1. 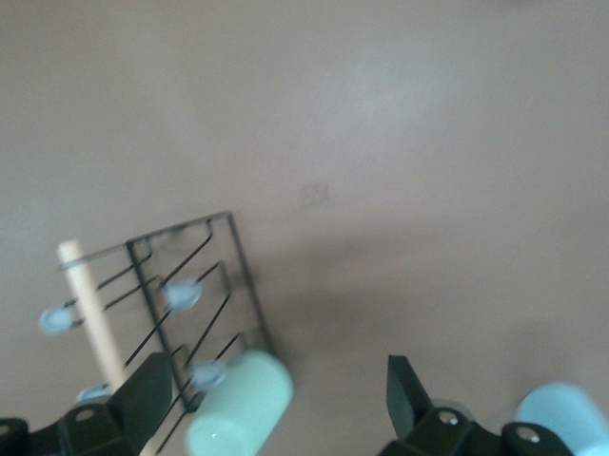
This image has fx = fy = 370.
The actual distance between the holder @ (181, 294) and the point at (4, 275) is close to 13.3 in.
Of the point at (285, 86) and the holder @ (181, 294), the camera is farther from the point at (285, 86).
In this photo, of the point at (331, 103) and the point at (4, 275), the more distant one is the point at (4, 275).
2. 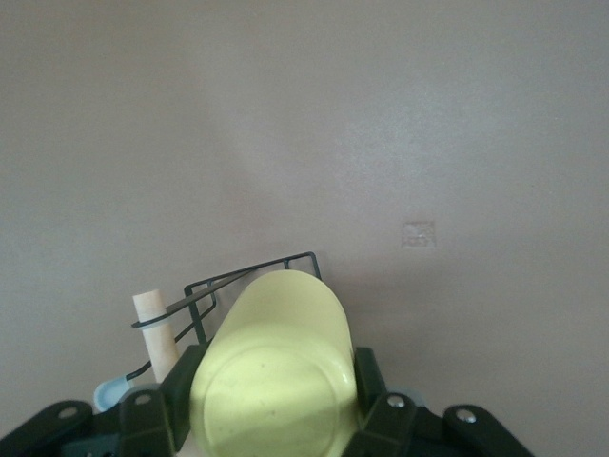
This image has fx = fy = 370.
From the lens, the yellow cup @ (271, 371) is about 4.5 in away.
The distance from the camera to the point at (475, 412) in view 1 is 16.5 in.
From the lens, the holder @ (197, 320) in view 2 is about 13.9 in away.
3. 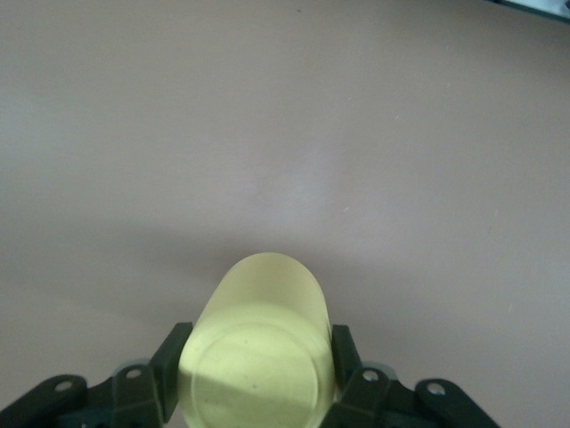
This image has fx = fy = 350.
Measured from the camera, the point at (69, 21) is 12.0 in away.
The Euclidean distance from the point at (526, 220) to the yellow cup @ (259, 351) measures 11.3 in.
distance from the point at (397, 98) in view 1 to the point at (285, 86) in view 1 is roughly 4.6 in
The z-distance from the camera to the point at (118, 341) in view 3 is 11.6 in.
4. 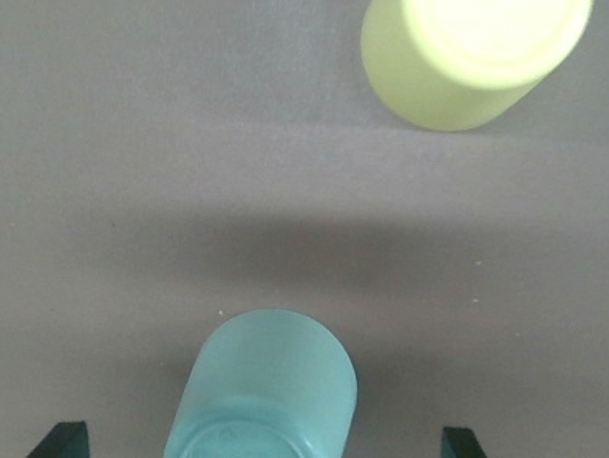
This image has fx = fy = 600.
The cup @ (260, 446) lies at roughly 7.5 in from the camera.
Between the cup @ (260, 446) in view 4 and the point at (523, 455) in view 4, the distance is 5.7 in.
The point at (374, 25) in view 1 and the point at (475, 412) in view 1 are 17.3 in apart.
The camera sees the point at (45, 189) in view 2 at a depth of 15.1 in.
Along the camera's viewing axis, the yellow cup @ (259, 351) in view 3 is 4.7 in out.
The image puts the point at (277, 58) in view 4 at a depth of 10.2 in.
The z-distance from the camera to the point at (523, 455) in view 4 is 10.7 in.
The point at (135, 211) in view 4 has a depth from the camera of 10.6 in.
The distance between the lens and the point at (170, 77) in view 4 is 10.3 in.
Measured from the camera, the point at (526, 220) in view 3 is 11.7 in away.
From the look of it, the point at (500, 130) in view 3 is 11.8 in from the camera.
